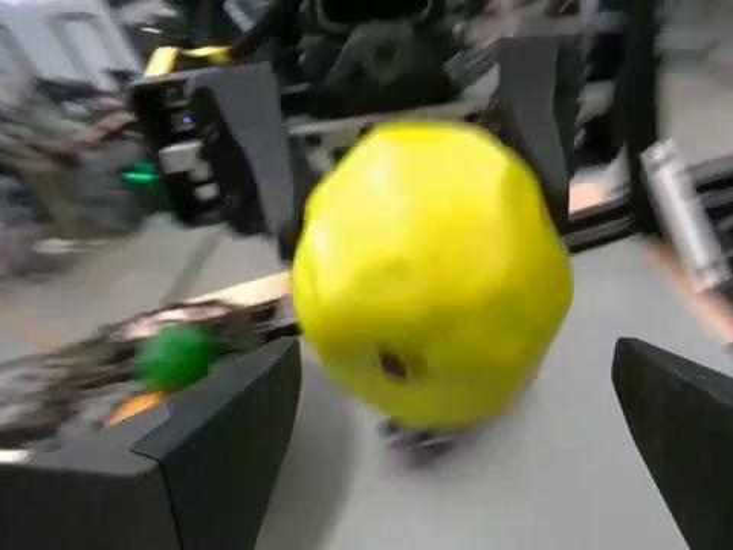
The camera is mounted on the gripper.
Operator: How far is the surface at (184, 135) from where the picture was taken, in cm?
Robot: The depth is 18.6 cm.
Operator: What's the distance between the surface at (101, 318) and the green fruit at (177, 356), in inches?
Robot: Approximately 122.4 in.
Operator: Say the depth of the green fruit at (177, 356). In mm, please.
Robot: The depth is 463 mm.
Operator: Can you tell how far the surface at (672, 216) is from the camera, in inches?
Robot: The surface at (672, 216) sits about 18.3 in away.
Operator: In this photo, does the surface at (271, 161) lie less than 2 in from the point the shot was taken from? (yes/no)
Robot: no
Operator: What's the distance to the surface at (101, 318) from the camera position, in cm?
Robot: Its depth is about 319.7 cm.
